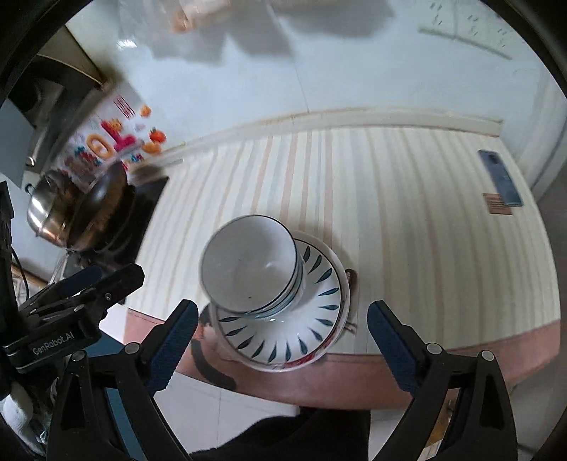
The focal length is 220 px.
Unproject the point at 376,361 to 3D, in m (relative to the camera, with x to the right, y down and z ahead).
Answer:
(0.129, 0.167, 0.251)

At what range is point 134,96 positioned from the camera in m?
0.386

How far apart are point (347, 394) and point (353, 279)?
0.561 ft

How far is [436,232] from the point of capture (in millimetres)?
301

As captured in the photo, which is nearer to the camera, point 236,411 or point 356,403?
point 356,403

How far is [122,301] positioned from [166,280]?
0.172 meters

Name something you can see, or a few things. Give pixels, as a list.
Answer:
- shiny steel pot [44, 216]
- blue phone [499, 177]

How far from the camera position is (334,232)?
0.356 m

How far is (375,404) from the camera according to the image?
8.73 inches

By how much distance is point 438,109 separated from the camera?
0.357 meters

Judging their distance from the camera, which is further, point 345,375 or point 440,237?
point 440,237

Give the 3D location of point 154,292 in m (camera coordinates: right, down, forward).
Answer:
(-0.280, 0.112, 0.411)

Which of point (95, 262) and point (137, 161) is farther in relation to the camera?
point (137, 161)

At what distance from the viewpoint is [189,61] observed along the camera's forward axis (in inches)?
12.82

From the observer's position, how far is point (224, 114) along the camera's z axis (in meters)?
0.472

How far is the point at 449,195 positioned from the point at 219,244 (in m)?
0.401

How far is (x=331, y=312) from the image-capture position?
0.273m

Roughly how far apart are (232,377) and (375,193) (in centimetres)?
39.5
